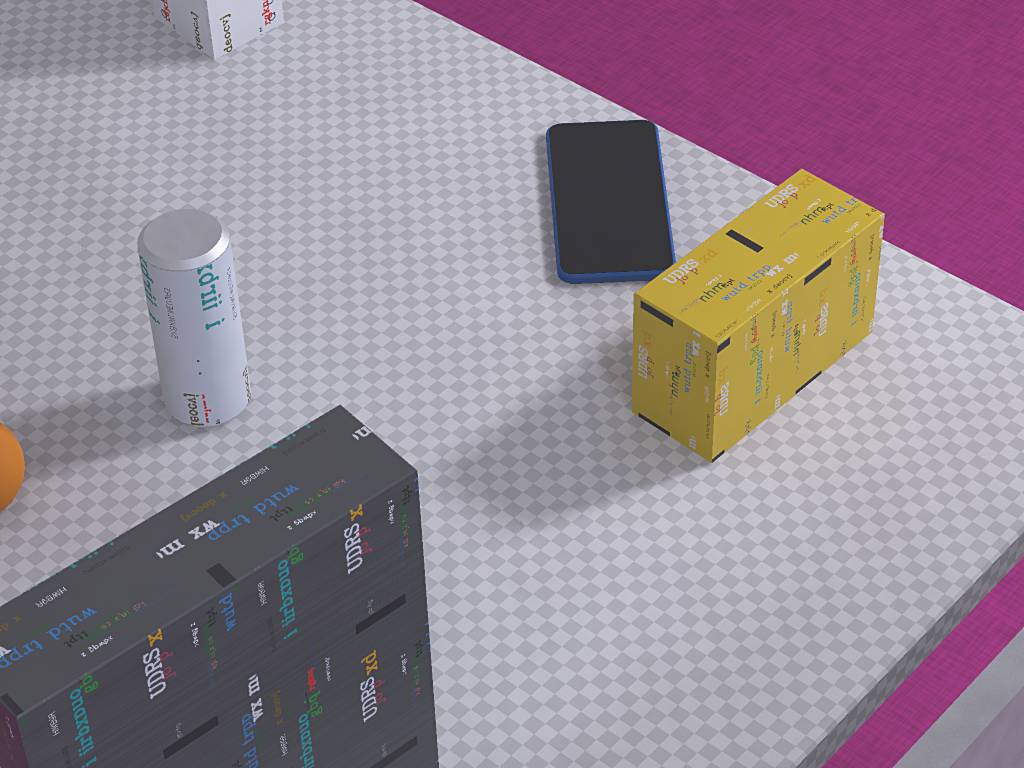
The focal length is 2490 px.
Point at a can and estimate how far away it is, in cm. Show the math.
Position in the image: (195, 316)
Edge pixels: (151, 324), (239, 311)
Apparent span = sqrt((239 - 151)^2 + (324 - 311)^2) = 89 px
Real span: about 5.2 cm
Depth = focal length * real span / apparent span = 2490 * 5.2 / 89 = 145.5 cm
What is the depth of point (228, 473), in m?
1.08
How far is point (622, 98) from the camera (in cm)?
325.3
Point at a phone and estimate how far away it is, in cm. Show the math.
Position in the image: (609, 202)
Edge pixels: (552, 206), (666, 196)
Apparent span = sqrt((666 - 552)^2 + (206 - 196)^2) = 114 px
Real span: about 7.5 cm
Depth = focal length * real span / apparent span = 2490 * 7.5 / 114 = 163.8 cm
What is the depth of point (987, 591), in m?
1.43
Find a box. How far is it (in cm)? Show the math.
Position in the image: (755, 313)
Edge pixels: (632, 412), (877, 211)
Apparent span = sqrt((877 - 632)^2 + (412 - 211)^2) = 317 px
Real span: about 18.8 cm
Depth = focal length * real span / apparent span = 2490 * 18.8 / 317 = 147.7 cm
